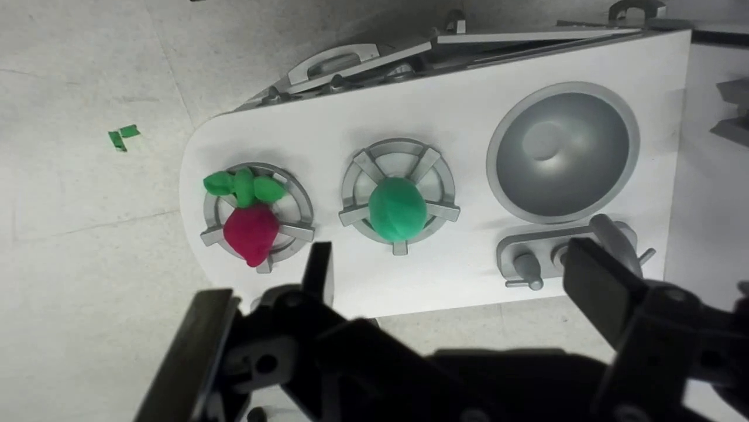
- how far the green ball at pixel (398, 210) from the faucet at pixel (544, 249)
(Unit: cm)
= 19.3
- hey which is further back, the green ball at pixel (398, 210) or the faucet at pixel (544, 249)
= faucet
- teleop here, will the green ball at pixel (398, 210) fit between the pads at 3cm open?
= no
